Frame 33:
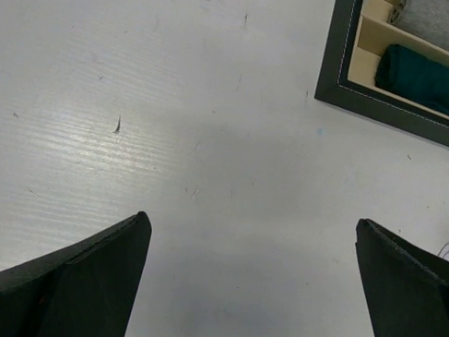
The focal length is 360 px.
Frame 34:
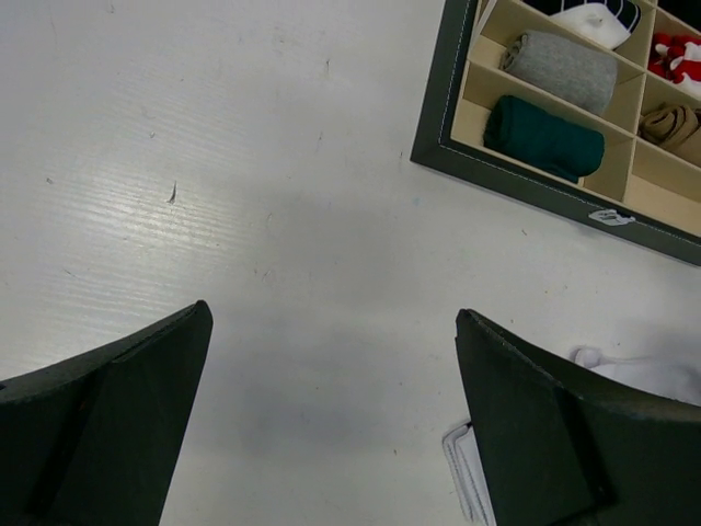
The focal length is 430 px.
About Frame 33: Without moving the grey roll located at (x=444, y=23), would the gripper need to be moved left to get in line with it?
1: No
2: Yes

1

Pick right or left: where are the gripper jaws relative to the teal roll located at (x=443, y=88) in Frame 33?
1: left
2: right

1

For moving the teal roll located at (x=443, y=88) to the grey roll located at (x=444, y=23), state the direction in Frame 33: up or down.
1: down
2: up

2

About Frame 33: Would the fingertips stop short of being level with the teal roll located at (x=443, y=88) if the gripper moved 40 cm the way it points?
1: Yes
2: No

2

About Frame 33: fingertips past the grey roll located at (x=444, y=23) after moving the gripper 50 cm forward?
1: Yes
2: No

1

